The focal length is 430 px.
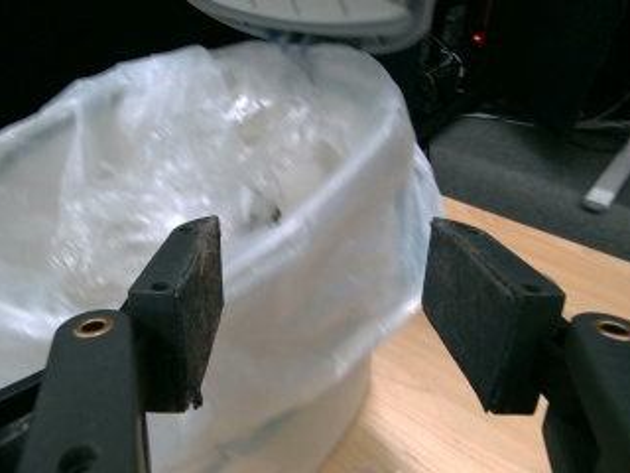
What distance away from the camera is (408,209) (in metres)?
0.227

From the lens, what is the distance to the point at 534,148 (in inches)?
65.45

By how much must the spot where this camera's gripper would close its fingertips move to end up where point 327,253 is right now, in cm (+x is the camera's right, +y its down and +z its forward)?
(0.3, 0.0, 4.8)

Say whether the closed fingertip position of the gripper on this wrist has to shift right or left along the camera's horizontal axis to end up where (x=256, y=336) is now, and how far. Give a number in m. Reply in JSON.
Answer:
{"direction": "left", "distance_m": 0.021}

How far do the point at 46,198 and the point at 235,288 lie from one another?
0.160 metres

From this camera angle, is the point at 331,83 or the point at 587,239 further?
the point at 587,239

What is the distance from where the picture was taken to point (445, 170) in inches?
63.22

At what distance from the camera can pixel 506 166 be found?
1.595 metres

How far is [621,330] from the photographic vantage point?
2.77 inches

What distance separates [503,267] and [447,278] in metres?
0.016

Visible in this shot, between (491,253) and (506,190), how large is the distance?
1.545 meters

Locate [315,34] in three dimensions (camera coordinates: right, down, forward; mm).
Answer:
(0, -114, 242)

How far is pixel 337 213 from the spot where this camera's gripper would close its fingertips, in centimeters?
4.9

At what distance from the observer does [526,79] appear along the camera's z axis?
163.8 centimetres

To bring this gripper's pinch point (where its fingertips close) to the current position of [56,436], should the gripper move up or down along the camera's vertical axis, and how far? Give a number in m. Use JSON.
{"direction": "down", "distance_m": 0.017}

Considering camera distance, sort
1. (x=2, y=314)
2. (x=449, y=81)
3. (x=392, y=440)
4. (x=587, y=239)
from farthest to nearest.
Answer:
(x=449, y=81)
(x=587, y=239)
(x=392, y=440)
(x=2, y=314)

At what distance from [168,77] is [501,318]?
25.1 cm

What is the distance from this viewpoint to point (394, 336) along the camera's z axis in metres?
0.390

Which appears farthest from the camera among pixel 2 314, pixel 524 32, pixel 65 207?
pixel 524 32

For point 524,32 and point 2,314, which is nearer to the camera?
point 2,314

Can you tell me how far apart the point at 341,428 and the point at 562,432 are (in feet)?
0.866

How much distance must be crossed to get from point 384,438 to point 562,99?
61.57 inches

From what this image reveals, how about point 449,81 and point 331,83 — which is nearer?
point 331,83

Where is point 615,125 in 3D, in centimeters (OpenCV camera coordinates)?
(112.6, -41.9, 167.2)

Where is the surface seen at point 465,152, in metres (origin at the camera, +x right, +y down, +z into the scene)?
(0.575, -0.322, 1.680)

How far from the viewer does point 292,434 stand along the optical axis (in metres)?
0.239

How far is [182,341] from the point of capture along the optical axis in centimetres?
7.3
